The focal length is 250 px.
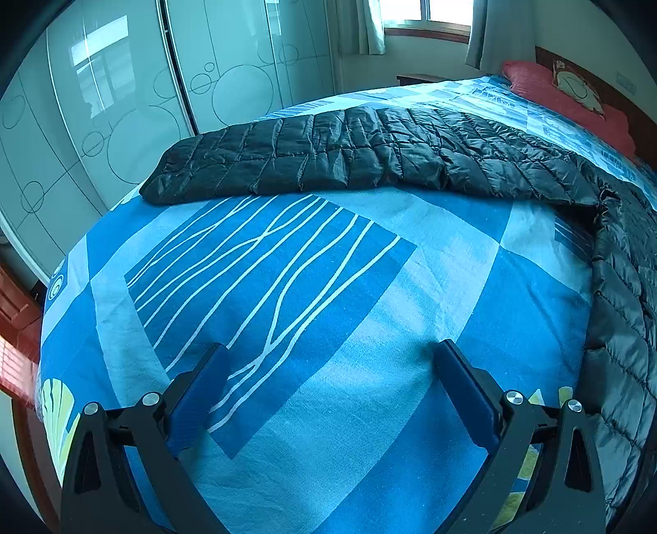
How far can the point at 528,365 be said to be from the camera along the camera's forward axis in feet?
0.289

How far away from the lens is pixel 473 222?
14.5 centimetres

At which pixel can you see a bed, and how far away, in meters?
(328, 369), 0.099 meters

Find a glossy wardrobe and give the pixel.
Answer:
(122,102)

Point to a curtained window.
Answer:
(423,12)

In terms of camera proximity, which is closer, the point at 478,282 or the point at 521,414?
the point at 521,414

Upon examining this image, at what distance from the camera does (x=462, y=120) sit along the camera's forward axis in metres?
0.228

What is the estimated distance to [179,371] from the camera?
9.9 cm

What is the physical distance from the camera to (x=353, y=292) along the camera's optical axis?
0.121 metres

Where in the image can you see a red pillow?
(535, 81)

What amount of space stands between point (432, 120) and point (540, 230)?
16.6 cm

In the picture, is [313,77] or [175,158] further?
[313,77]

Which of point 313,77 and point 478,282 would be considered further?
point 313,77

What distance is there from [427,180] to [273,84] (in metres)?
1.945

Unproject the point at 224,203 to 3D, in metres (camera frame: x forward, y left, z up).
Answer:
(0.180, 0.084, 0.056)

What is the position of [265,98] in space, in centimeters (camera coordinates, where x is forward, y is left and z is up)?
(149.1, 49.4, 131.2)

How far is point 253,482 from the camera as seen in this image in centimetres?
6.9

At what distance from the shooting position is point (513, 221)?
14.3 centimetres

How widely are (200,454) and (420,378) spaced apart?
10.0cm

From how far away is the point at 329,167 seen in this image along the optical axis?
0.578 ft

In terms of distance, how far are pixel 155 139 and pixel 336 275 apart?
1692 millimetres
